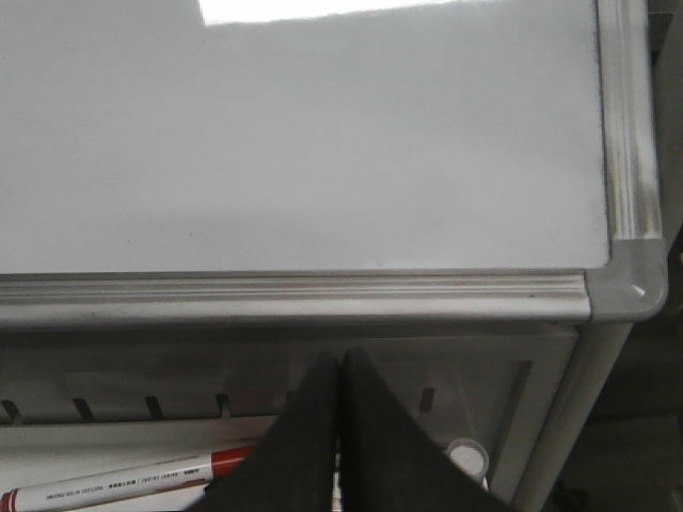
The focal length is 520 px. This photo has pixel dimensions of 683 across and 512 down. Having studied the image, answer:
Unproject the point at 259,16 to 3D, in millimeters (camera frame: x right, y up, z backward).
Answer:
(-34, 89, -205)

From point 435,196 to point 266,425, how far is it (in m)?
0.19

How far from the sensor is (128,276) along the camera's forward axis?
195mm

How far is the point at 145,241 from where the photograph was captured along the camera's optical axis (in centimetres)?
19.6

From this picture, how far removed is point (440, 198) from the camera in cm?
19.9

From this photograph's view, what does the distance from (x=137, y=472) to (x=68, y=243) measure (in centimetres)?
16.4

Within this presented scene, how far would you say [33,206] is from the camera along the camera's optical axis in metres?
0.20

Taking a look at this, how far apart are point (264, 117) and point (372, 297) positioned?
80 millimetres

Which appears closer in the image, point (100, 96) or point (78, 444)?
point (100, 96)

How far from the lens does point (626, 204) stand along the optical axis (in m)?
0.20

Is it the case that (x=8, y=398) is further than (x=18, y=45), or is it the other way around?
(x=8, y=398)

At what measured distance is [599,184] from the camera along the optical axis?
0.20 m

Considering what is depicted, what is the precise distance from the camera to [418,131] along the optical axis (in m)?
0.20

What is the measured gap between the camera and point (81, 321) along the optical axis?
0.19 meters

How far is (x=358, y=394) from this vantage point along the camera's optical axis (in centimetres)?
9.1

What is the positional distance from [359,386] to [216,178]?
0.416ft

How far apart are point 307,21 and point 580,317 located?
0.500 feet

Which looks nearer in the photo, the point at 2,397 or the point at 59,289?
the point at 59,289

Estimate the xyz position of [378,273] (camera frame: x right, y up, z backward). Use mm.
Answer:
(12, -11, -197)

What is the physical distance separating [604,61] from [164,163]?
0.17 meters

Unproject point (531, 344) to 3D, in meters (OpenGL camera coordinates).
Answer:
(0.086, -0.046, -0.243)
